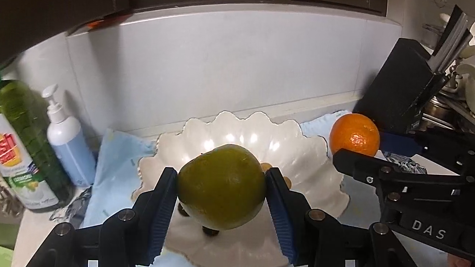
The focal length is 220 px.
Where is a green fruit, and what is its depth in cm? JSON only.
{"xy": [222, 186], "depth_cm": 9.7}
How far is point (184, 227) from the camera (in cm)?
26.9
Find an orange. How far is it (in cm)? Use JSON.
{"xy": [354, 135], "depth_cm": 14.5}
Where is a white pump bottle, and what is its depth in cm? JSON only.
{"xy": [69, 137], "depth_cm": 27.8}
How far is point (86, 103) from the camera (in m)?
0.330
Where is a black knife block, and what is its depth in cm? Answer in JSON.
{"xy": [406, 82], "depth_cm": 32.2}
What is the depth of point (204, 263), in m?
0.183
